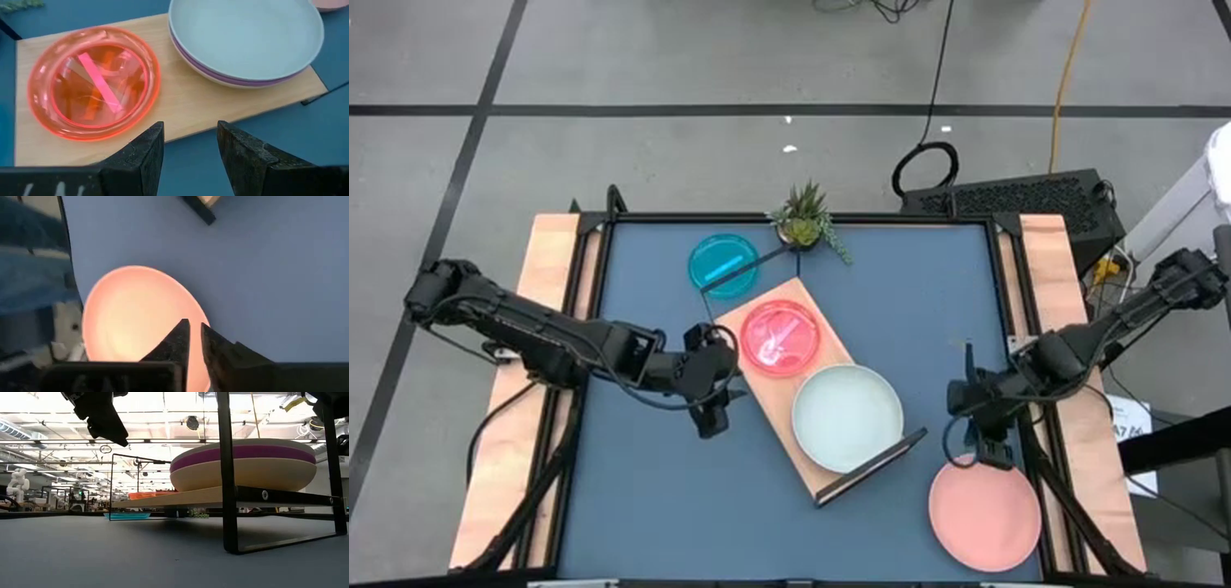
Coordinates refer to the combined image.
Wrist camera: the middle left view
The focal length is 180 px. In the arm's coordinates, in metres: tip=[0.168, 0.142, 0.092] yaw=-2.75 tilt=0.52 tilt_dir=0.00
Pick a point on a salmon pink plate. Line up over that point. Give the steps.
Salmon pink plate: pixel (136, 313)
Spot straight below the gripper: (225, 298)
Error right in the picture ≈ -0.119 m
Error up in the picture ≈ -0.030 m
Picture right, in the arm's axes = (cos(yaw), sin(yaw)) = (cos(-2.75), sin(-2.75)) = (-0.924, -0.382)
Picture up, in the arm's axes = (-sin(yaw), cos(yaw)) = (0.382, -0.924)
Move = error right · picture right + error up · picture up = -0.119 · (-0.924, -0.382) + (-0.030) · (0.382, -0.924) = (0.098, 0.073) m
New position = tip + move = (0.168, 0.142) + (0.098, 0.073) = (0.266, 0.215) m
Distance to move = √(0.098² + 0.073²) = 0.122 m
Lined up before the move (within 0.02 m)? 0.122 ≥ 0.02, so no
